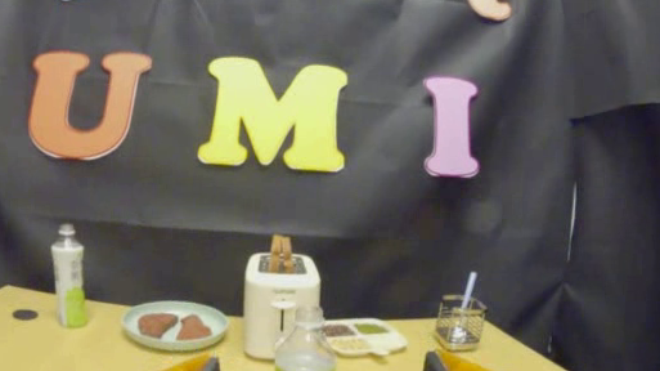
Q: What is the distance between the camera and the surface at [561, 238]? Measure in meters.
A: Around 1.086 m
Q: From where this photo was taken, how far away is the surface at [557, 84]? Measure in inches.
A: Around 44.0 in
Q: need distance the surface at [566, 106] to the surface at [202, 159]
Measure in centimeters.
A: Around 106.6 cm
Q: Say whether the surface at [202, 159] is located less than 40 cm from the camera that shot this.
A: No
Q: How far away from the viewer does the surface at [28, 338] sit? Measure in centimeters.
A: Around 51.8 cm
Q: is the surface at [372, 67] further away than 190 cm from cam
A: No
